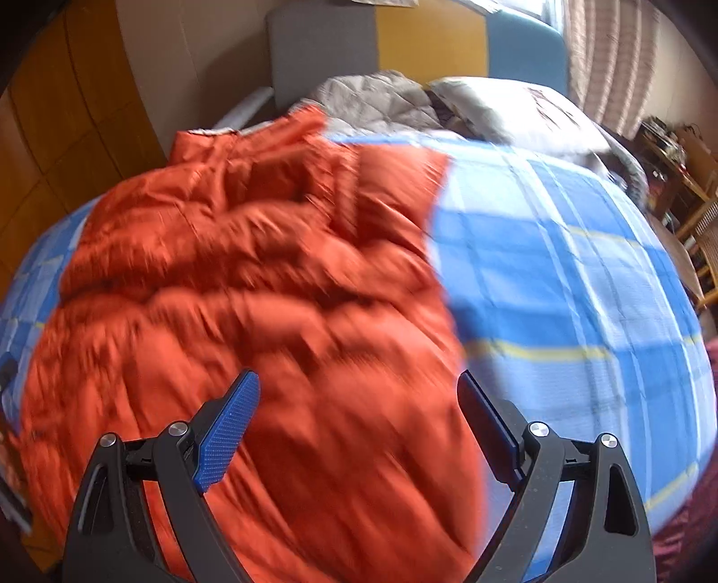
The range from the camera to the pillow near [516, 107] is 47.8 cm.
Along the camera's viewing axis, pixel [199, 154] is 28.1 cm out.
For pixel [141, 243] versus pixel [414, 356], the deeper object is pixel [141, 243].
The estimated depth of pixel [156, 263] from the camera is 18.9 cm.
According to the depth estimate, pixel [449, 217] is 26.5 cm from the camera.
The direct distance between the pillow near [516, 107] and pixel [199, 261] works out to 73.9 cm.
